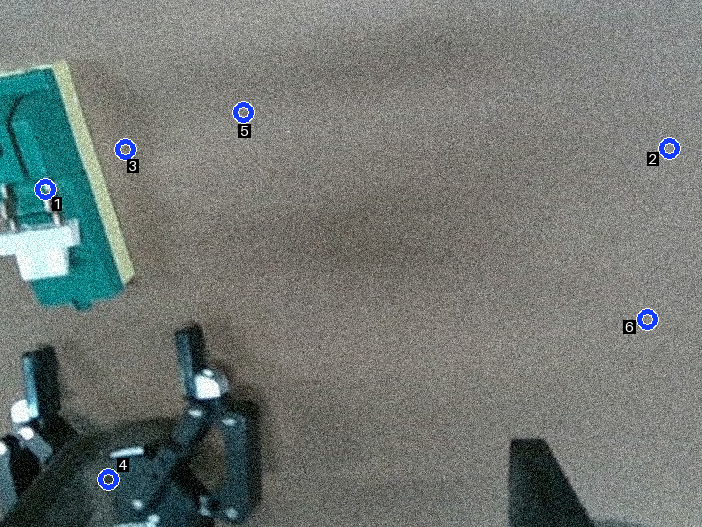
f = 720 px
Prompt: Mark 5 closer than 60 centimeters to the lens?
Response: Yes.

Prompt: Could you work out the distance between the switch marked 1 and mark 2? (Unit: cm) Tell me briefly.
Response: Measured in 3D, the distance from the switch marked 1 to mark 2 is 29.7 centimeters.

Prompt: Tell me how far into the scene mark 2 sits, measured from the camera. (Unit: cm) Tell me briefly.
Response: Looking through the camera, mark 2 is about 33.7 centimeters away.

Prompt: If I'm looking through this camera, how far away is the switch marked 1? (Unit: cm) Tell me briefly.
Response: The switch marked 1 appears at a camera distance of 34.1 centimeters.

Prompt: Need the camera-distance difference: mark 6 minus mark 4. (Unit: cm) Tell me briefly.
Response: Subtracting the depth of mark 4 from that of mark 6 gives 20.7 centimeters.

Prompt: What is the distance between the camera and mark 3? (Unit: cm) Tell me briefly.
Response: From the lens, mark 3 is about 36.7 centimeters away.

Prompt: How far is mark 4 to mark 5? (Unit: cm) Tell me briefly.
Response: In the real scene, mark 4 and mark 5 are separated by 22.1 centimeters, point to point.

